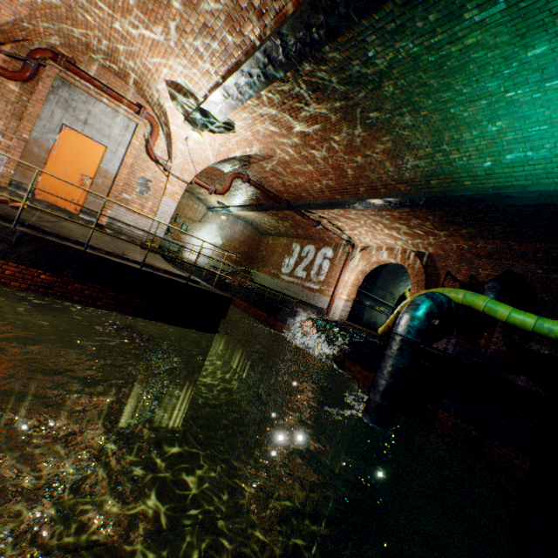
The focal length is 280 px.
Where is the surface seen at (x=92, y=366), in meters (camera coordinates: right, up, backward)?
(-4.63, -2.18, -6.95)

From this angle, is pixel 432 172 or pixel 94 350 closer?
pixel 432 172

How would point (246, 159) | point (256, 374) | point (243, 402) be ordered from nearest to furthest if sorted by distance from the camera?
point (246, 159) → point (243, 402) → point (256, 374)

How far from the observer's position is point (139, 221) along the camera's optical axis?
8.92 meters

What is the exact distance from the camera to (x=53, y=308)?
6293 millimetres

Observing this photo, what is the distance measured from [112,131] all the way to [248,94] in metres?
4.76

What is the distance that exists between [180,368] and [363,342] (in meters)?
6.19

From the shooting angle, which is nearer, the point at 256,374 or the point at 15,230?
the point at 15,230

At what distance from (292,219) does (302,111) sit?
9561mm

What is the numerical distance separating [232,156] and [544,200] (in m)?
8.08

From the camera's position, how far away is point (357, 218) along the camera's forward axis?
1172 cm

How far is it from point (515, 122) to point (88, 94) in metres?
9.89

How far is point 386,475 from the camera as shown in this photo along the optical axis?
816cm

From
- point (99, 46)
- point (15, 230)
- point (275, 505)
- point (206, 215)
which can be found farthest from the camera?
point (206, 215)

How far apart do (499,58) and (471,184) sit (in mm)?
2840

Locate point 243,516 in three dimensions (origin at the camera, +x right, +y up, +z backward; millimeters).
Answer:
(-938, -6314, -7414)

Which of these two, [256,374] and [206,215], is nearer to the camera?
[256,374]

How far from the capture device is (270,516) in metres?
7.75

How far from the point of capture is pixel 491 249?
9.41 m

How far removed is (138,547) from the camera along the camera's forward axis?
5.72m

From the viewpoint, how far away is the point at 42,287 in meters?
6.11

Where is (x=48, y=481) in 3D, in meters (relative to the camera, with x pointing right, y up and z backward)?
(-4.90, -4.31, -5.93)

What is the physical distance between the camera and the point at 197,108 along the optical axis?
23.4 feet
